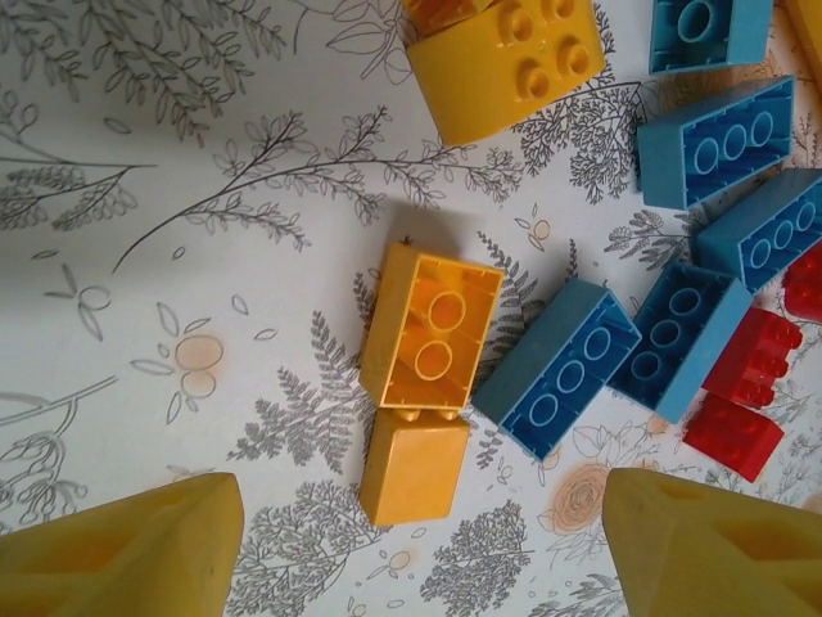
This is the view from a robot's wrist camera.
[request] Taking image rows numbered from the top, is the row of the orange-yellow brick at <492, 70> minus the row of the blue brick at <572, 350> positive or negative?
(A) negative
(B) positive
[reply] (A) negative
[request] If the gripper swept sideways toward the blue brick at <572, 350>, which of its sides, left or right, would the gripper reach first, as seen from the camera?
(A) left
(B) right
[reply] (A) left
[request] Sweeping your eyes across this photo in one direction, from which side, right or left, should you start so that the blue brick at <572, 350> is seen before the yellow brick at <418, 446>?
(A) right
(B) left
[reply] (A) right
